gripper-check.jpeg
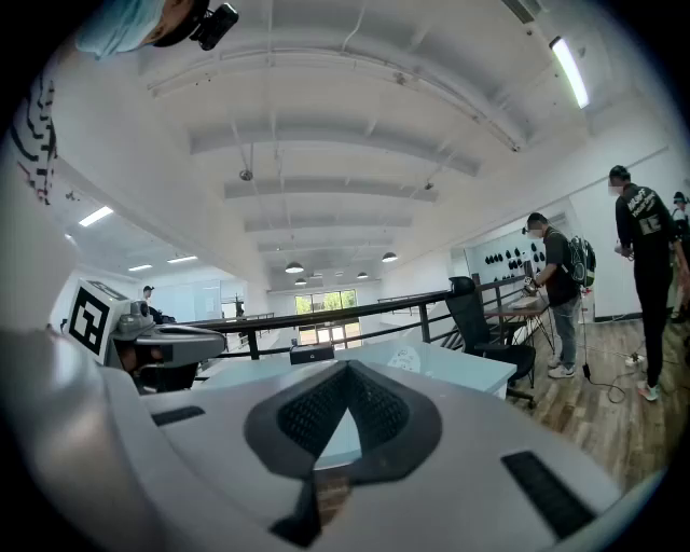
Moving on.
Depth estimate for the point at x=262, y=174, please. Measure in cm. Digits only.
296
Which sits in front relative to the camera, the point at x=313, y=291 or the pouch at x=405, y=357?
pouch at x=405, y=357
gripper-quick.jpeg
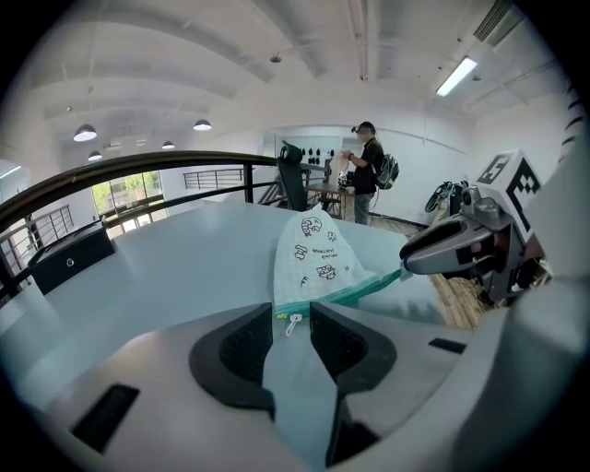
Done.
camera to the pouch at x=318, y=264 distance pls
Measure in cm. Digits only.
21
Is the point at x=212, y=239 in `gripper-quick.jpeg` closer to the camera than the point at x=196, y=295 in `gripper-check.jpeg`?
yes
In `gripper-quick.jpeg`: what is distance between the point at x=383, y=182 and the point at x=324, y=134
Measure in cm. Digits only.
421
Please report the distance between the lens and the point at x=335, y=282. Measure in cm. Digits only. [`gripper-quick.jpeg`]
19
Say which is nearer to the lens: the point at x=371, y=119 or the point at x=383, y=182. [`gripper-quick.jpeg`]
point at x=383, y=182
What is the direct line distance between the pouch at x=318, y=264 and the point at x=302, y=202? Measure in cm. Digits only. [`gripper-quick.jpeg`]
114
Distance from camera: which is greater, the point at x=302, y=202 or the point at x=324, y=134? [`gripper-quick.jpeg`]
point at x=324, y=134
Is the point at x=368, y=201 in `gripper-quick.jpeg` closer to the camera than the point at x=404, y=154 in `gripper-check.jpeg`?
yes
